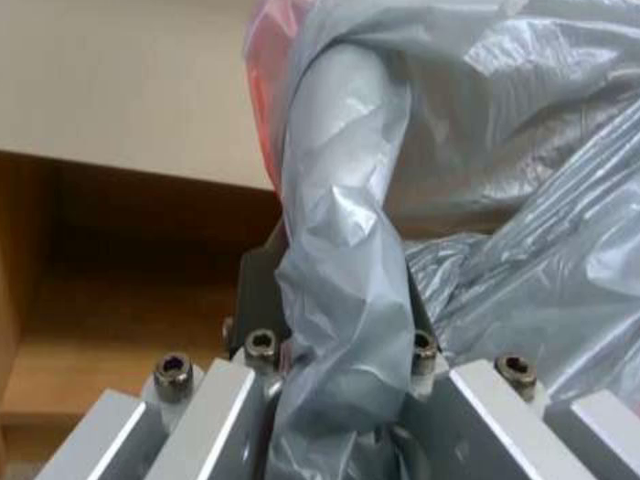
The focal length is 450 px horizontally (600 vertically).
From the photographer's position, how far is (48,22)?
0.287 m

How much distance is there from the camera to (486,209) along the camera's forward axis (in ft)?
0.467

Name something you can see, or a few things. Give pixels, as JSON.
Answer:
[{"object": "garbage bag", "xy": [346, 271]}]

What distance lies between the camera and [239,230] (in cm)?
71.9

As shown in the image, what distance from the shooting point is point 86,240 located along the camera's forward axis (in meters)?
0.605

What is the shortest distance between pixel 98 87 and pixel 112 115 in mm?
19

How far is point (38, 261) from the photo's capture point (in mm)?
497

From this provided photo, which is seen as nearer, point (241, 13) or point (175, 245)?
point (241, 13)

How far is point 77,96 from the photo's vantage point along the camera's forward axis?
0.311 m

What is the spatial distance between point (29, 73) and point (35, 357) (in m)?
0.251

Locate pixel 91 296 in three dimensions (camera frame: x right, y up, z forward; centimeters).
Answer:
(-28.7, -5.4, 52.9)

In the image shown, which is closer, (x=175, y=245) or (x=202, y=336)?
(x=202, y=336)

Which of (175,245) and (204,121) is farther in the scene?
(175,245)

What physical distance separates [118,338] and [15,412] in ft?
0.406

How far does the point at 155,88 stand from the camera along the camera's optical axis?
0.328 m

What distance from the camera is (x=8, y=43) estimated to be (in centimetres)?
28.4

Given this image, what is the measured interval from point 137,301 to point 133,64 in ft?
0.981

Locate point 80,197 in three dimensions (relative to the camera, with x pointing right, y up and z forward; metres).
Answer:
(-0.353, 0.046, 0.616)
